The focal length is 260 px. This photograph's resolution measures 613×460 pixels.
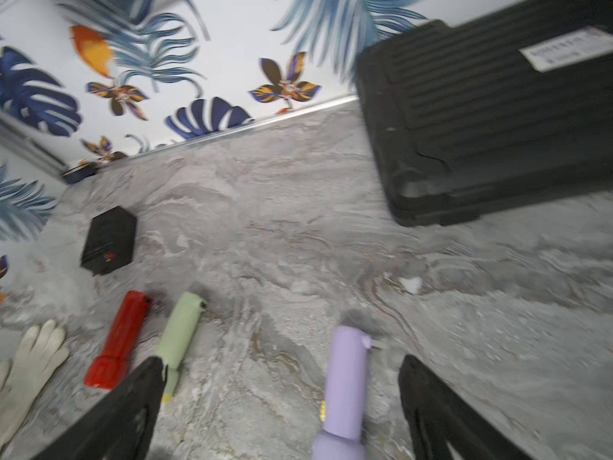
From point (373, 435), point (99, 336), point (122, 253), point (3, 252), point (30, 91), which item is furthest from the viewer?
point (3, 252)

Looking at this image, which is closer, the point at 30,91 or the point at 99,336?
the point at 99,336

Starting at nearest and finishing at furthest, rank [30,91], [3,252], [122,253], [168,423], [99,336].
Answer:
[168,423], [99,336], [122,253], [30,91], [3,252]

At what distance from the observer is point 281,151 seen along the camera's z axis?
0.464 meters

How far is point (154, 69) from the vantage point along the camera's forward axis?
46.7 centimetres

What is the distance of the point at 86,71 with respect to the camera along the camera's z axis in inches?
18.43

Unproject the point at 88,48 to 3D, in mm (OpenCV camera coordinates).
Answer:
(-403, -313, 432)

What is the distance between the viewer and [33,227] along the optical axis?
2.013 feet

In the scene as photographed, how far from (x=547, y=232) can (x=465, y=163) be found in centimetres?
11.6

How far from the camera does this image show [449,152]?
27.5cm

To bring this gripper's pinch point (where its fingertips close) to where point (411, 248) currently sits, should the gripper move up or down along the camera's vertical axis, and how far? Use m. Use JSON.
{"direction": "up", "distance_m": 0.029}

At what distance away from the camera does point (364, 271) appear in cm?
32.4

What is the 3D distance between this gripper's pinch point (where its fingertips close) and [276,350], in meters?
0.231

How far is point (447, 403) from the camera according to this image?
7.5 centimetres

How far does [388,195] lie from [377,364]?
0.170m

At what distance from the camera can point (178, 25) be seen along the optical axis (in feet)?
1.334

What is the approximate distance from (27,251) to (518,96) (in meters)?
1.007

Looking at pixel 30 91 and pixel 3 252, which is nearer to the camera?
pixel 30 91

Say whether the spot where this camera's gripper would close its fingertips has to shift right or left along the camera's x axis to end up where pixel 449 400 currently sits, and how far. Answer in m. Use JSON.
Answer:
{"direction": "right", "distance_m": 0.048}

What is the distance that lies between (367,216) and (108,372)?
0.394m

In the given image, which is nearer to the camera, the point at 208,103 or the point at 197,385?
the point at 197,385

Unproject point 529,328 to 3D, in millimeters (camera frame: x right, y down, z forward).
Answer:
(203, 84, 259)

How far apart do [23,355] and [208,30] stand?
61.6cm

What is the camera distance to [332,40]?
0.431 m

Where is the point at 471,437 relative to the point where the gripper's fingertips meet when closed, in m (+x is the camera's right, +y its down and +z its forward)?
(0.047, -0.003, -0.030)

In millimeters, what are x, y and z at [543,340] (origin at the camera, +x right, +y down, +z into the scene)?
(210, 91, 253)

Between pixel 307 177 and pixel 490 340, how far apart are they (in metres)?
0.292
